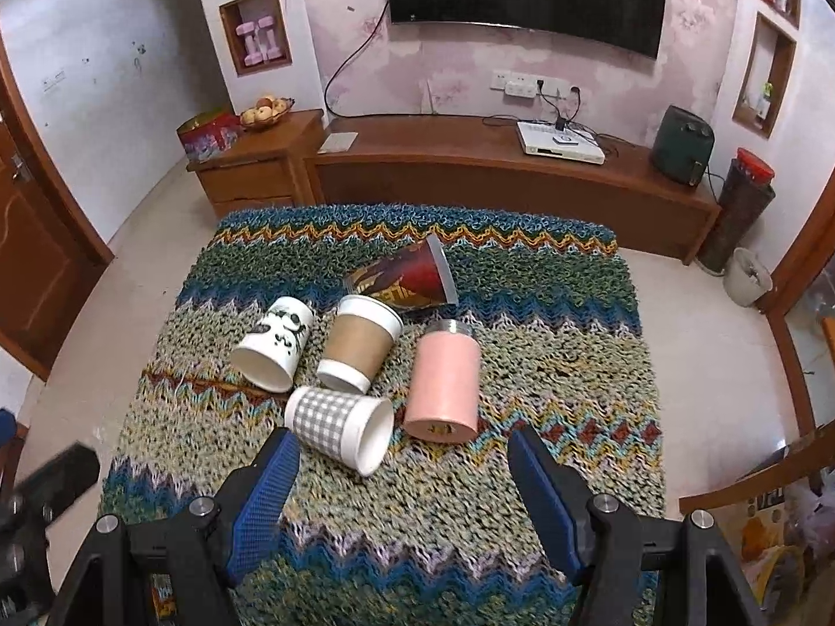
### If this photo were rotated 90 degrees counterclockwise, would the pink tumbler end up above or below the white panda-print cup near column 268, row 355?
above

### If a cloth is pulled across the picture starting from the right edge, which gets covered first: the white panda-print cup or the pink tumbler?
the pink tumbler

